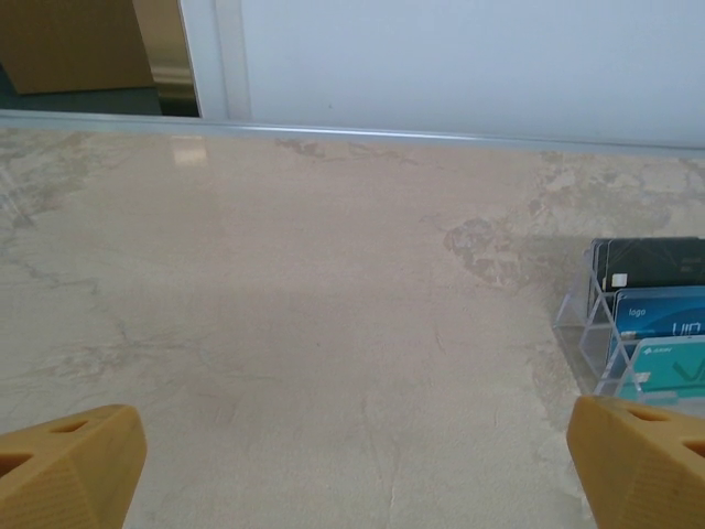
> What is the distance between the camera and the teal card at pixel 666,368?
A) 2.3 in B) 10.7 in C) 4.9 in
B
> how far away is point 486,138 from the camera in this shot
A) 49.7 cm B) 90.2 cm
A
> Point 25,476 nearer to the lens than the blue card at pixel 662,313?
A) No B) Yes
B
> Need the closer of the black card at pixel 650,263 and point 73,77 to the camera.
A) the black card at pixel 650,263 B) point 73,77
A
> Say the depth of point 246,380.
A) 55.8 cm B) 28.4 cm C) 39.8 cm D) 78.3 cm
B
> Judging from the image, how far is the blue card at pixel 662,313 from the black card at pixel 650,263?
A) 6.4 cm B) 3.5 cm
B
